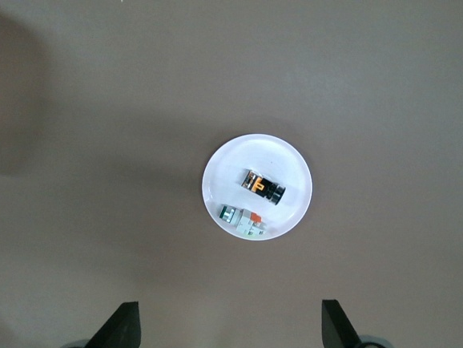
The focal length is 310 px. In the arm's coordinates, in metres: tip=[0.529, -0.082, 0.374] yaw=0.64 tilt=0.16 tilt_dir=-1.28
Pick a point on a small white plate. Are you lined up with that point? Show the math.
Small white plate: at (263, 154)
Where the gripper would land: (253, 174)
Error right in the picture ≈ 0.016 m
Error up in the picture ≈ 0.028 m
Picture right, in the arm's axes = (cos(yaw), sin(yaw)) = (cos(0.64), sin(0.64)) = (0.802, 0.597)
Picture up, in the arm's axes = (-sin(yaw), cos(yaw)) = (-0.597, 0.802)
Move = error right · picture right + error up · picture up = 0.016 · (0.802, 0.597) + 0.028 · (-0.597, 0.802) = (-0.004, 0.032) m
Goal = tip + move = (0.529, -0.082) + (-0.004, 0.032) = (0.525, -0.050) m
Length of the move = √((-0.004)² + 0.032²) = 0.032 m
Lined up (within 0.02 m)? 0.032 ≥ 0.02, so no
